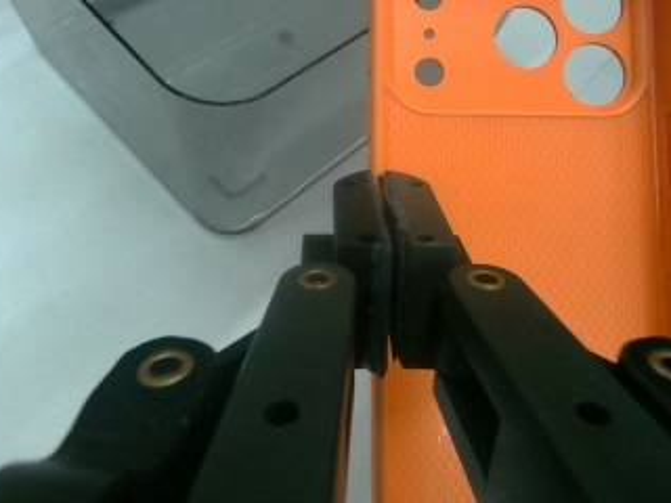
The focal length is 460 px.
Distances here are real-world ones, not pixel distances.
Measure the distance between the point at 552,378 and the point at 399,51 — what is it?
0.084 metres

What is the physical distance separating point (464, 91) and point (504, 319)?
6.6cm

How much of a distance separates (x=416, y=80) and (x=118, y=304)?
0.522 feet

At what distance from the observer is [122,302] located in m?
0.199

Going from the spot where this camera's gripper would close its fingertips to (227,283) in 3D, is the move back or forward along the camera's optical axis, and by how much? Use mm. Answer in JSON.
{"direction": "forward", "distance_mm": 102}

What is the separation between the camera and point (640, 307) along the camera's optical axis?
10.3 centimetres

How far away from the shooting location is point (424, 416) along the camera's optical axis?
0.102 metres

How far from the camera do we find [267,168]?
0.583 ft

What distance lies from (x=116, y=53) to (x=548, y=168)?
127 millimetres

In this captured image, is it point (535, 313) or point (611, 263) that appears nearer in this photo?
point (535, 313)

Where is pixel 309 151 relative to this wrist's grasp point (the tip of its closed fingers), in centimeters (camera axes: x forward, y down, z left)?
(9.2, -3.9, 1.9)

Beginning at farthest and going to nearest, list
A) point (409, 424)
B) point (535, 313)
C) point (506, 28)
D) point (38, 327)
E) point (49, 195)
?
point (506, 28), point (49, 195), point (38, 327), point (409, 424), point (535, 313)

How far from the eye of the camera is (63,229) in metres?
0.207

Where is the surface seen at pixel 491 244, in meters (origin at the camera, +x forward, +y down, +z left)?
(0.105, -0.002, -0.036)

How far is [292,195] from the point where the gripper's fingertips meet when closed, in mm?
128

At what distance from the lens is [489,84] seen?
0.350ft

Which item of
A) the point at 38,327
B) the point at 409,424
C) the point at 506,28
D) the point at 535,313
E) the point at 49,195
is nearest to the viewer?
the point at 535,313

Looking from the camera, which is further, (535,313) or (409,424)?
(409,424)

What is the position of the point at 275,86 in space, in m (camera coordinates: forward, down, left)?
(0.132, -0.048, 0.017)

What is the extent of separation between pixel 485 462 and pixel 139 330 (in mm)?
170

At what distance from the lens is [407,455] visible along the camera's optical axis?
0.332 feet

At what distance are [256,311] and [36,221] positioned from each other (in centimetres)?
10.7

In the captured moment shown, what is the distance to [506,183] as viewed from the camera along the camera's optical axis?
0.105m

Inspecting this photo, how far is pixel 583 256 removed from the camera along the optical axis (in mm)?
104

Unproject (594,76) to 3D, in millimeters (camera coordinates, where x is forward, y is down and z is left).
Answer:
(301, -118, -175)

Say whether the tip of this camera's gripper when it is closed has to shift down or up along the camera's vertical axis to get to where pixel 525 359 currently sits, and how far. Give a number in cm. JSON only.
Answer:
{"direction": "down", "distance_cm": 1.8}
